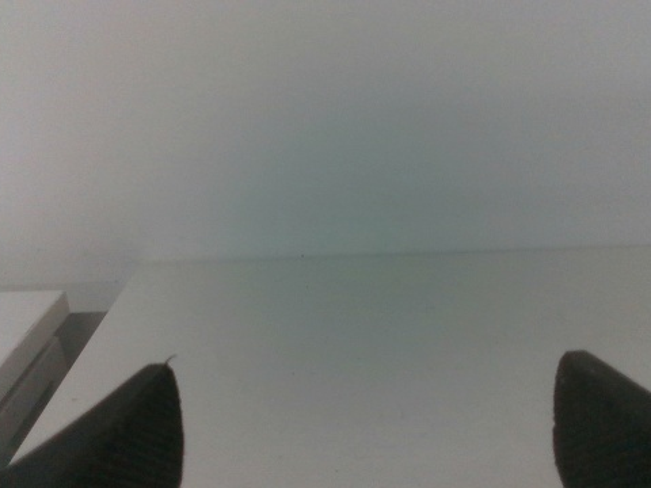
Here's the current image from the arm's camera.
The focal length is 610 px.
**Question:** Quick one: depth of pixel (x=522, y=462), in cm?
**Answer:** 36.8 centimeters.

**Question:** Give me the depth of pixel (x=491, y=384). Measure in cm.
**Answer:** 43.9 centimeters.

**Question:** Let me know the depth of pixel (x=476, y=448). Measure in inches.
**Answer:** 15.1 inches.

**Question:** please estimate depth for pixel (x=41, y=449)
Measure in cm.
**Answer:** 8.9 centimeters.

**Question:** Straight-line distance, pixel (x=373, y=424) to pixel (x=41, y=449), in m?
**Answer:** 0.340 meters.

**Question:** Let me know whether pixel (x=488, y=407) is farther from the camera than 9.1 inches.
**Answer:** Yes.

